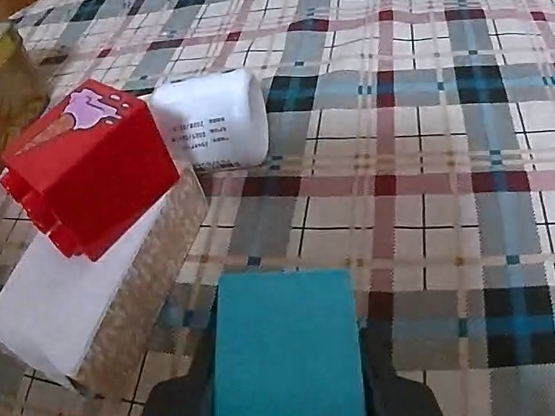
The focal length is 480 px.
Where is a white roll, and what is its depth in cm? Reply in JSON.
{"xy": [216, 126], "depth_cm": 15.5}
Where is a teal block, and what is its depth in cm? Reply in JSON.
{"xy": [288, 351], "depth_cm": 10.0}
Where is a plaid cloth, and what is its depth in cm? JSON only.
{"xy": [553, 181], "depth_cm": 14.9}
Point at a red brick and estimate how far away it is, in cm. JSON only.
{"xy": [92, 168], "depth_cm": 11.8}
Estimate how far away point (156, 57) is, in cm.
24.6
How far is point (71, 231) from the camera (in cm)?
12.1
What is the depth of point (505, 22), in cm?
20.6
